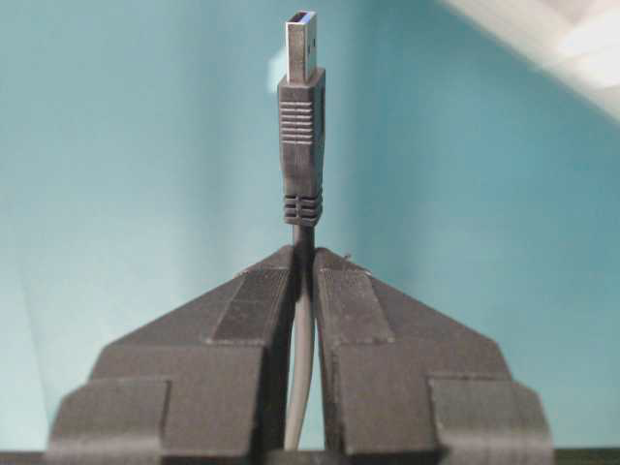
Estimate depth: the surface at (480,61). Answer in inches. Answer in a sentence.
The z-distance from the camera to the surface at (480,61) is 9.4 in.
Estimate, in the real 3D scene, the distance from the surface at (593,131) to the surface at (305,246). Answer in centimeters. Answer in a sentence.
The distance from the surface at (593,131) to the surface at (305,246) is 15.2 cm.
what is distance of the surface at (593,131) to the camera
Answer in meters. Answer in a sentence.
The surface at (593,131) appears at a camera distance of 0.248 m.
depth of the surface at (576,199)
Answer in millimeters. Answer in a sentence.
The estimated depth of the surface at (576,199) from the camera is 260 mm.
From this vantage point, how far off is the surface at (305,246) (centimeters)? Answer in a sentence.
The distance from the camera to the surface at (305,246) is 15.7 cm.
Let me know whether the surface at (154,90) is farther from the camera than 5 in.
yes
